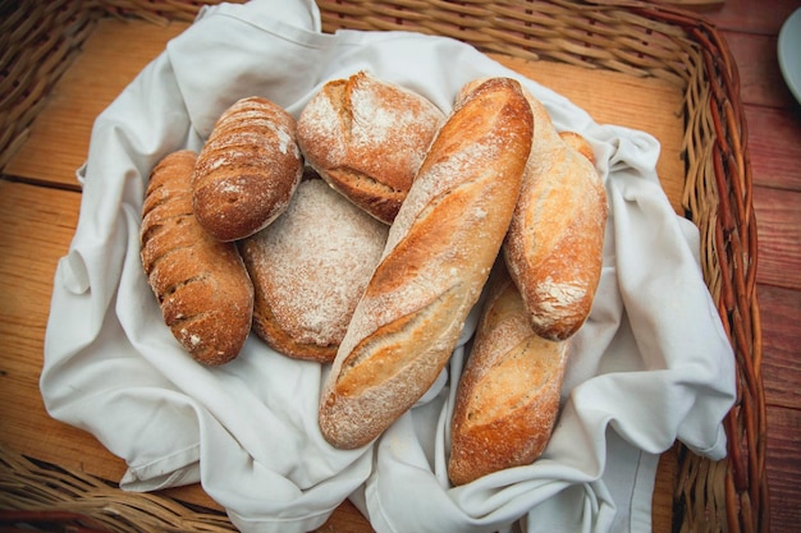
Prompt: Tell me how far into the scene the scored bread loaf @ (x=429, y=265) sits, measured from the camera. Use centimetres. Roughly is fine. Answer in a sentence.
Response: The scored bread loaf @ (x=429, y=265) lies at roughly 53 cm from the camera.

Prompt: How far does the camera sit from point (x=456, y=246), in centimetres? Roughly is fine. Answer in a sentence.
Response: In camera coordinates, point (x=456, y=246) has a depth of 53 cm.

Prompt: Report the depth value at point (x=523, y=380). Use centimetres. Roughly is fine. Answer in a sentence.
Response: Relative to the camera, point (x=523, y=380) sits at a depth of 54 cm.

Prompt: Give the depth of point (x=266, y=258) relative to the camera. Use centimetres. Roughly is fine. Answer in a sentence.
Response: The distance between the lens and point (x=266, y=258) is 62 cm.

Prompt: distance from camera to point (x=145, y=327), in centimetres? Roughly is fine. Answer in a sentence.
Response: In this image, the depth of point (x=145, y=327) is roughly 60 cm.

